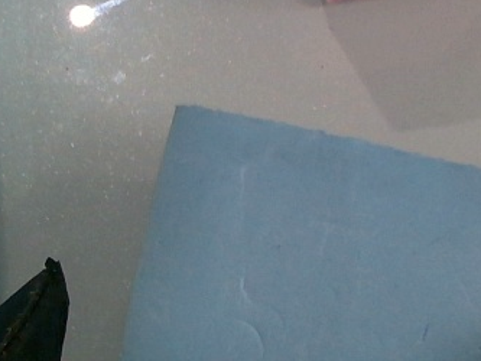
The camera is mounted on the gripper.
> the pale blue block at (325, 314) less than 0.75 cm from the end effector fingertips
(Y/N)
N
